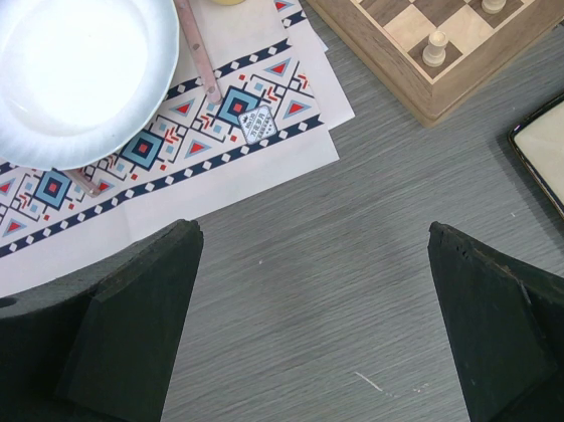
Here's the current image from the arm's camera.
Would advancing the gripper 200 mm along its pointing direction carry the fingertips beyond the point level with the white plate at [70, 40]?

nope

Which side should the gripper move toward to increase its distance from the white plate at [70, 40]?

right

